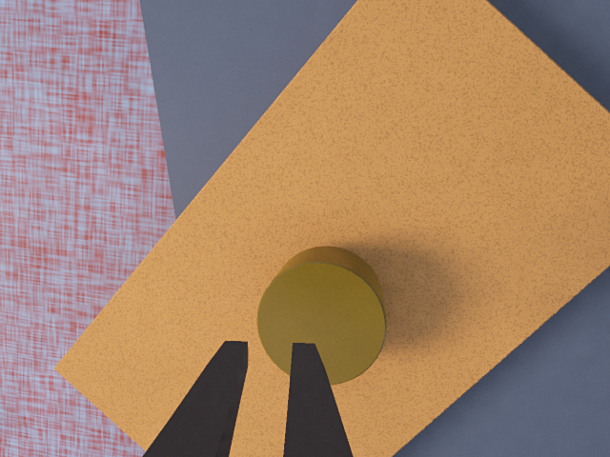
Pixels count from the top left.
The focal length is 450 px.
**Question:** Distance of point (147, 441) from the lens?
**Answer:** ~22.6 cm

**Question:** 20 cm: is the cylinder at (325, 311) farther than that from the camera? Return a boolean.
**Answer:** False

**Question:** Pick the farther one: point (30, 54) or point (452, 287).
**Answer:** Point (30, 54)

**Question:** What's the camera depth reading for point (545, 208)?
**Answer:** ~18.2 cm

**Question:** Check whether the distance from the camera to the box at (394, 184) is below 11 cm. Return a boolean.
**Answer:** False

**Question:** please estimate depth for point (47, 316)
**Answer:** ~25.2 cm

